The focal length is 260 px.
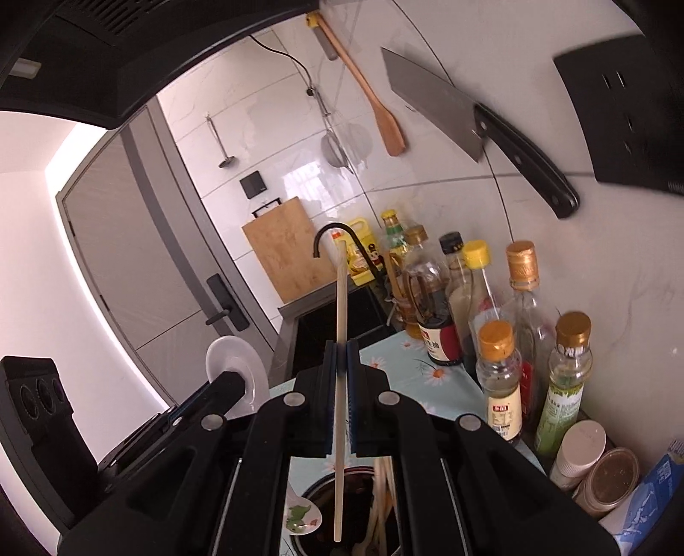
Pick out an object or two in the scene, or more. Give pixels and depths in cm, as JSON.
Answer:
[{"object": "wooden chopstick", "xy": [341, 342], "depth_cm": 12.2}]

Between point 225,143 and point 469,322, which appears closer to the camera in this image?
point 469,322

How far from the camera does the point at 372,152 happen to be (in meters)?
0.60

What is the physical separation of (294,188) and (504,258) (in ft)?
2.81

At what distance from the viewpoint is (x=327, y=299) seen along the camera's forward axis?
1.06m

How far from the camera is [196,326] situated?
1132 mm

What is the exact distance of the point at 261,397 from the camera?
14.5 centimetres

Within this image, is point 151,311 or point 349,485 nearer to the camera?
point 349,485

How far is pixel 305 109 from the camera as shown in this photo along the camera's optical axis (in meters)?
0.87

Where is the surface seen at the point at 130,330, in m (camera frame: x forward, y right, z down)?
(1.096, -1.154, 0.259)

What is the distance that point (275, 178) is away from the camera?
0.95 meters

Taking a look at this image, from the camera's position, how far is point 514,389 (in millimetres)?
210

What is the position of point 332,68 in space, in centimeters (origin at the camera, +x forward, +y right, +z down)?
(48.1, -1.6, -52.4)

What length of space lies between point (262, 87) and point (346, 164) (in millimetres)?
520

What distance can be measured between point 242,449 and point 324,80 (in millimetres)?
843

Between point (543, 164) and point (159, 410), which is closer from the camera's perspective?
point (543, 164)

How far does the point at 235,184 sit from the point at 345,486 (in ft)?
3.42

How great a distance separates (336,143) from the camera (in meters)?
0.81
